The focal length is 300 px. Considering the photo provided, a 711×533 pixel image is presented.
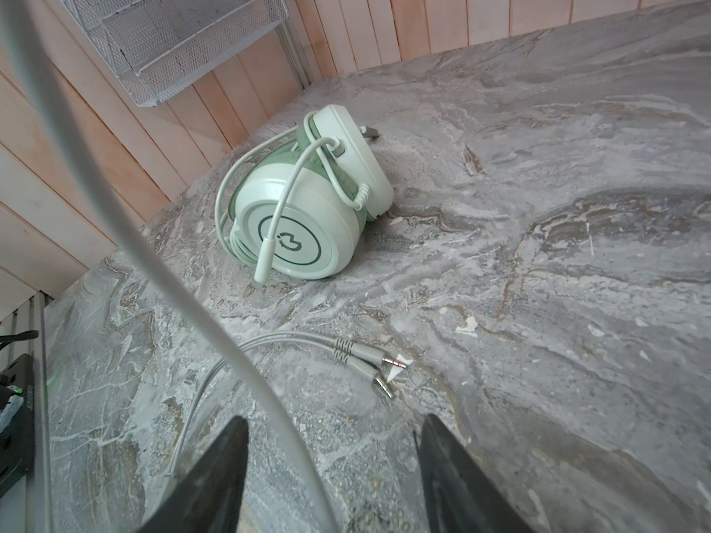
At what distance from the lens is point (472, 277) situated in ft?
0.696

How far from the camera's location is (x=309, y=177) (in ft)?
0.640

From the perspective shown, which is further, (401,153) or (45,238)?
(45,238)

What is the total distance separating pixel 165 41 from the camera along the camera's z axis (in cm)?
50.9

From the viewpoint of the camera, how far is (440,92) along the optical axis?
419 mm

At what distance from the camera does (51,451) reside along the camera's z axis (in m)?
0.243

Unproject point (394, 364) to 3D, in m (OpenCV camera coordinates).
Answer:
(0.023, 0.057, 0.187)

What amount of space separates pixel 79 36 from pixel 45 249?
1.168 feet

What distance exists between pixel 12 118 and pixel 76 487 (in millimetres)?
560

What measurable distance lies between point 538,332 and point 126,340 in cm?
37.9

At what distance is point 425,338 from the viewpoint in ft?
0.641

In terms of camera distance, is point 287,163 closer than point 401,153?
Yes

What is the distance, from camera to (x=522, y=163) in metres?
0.268

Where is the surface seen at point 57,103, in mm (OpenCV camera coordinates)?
(-59, -31, 54)

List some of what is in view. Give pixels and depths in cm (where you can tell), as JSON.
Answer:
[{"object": "mint-green headphones", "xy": [296, 232], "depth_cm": 21.7}, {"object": "white cord", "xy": [282, 415]}]

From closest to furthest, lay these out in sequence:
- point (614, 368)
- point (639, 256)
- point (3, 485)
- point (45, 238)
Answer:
point (614, 368)
point (639, 256)
point (3, 485)
point (45, 238)

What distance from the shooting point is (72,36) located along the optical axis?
45.9cm

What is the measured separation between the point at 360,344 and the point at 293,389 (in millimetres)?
55
